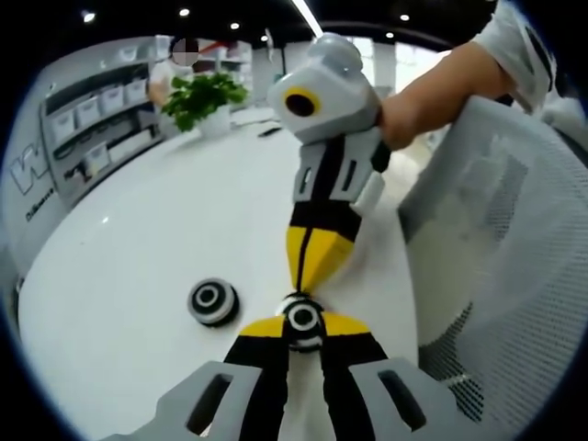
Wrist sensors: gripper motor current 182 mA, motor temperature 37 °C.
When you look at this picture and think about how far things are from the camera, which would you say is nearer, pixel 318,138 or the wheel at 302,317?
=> wheel at 302,317
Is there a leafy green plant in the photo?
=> Yes, there is.
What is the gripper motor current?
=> The gripper motor current is 182 mA.
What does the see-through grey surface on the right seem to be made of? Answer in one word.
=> Mesh
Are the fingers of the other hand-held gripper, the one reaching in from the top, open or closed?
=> Closed, or nearly so.
